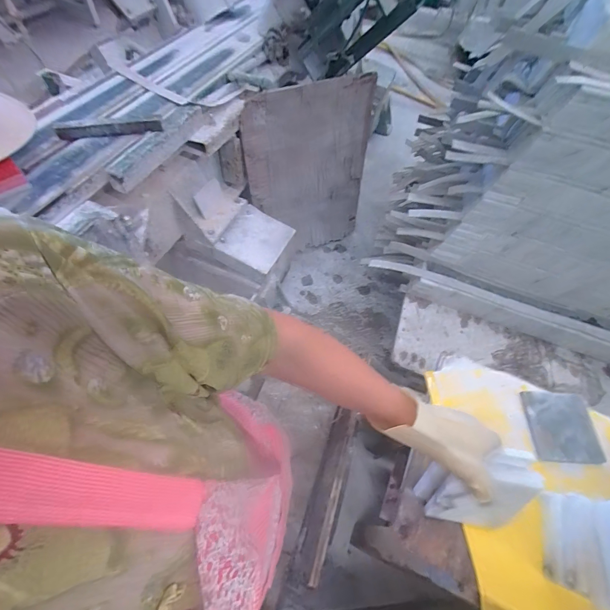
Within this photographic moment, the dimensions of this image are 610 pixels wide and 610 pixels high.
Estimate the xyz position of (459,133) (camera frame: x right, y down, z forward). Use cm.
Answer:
(54.8, -60.6, 110.9)

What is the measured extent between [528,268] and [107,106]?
57.27 inches

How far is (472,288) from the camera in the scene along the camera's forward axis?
119.1 cm

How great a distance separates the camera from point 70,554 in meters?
0.131

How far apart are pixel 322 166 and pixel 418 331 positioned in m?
0.805

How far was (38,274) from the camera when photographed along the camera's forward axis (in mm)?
129

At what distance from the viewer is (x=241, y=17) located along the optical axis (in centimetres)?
139.4

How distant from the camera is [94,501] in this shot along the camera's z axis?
13.5cm

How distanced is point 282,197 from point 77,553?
4.574 ft

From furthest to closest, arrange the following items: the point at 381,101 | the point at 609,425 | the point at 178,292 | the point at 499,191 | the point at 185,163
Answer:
the point at 381,101 → the point at 185,163 → the point at 499,191 → the point at 609,425 → the point at 178,292

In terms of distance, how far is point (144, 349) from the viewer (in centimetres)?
17.0

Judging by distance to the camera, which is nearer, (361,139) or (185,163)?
(185,163)

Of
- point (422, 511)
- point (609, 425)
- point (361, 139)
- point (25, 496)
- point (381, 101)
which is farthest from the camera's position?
point (381, 101)

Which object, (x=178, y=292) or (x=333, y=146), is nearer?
(x=178, y=292)

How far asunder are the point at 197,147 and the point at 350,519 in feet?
4.270

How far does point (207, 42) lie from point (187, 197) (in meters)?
0.722

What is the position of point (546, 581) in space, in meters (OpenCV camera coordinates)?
(0.299, 0.342, 0.387)

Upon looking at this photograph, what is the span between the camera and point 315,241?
169.8cm

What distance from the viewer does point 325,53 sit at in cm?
116.8

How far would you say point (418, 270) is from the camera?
1251mm

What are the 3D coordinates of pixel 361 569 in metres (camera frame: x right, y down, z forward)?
(0.179, 0.835, 0.988)

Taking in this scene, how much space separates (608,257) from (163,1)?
180.8 cm

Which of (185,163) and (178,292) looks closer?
(178,292)
